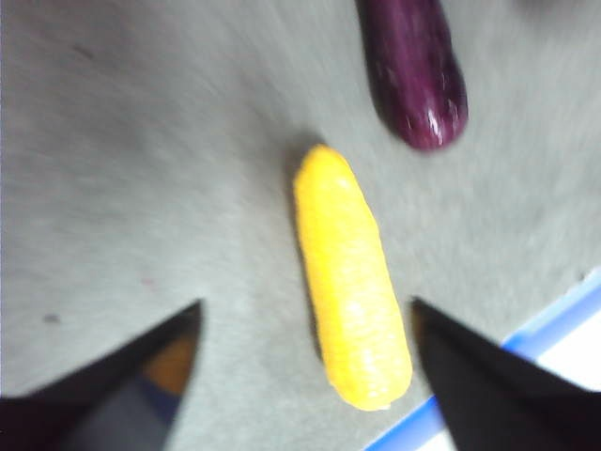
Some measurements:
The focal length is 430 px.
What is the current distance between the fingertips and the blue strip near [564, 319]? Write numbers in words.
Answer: Twenty-four centimetres
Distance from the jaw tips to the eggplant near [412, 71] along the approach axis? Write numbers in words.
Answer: Twelve centimetres
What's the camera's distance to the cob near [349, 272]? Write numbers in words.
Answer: Twenty centimetres
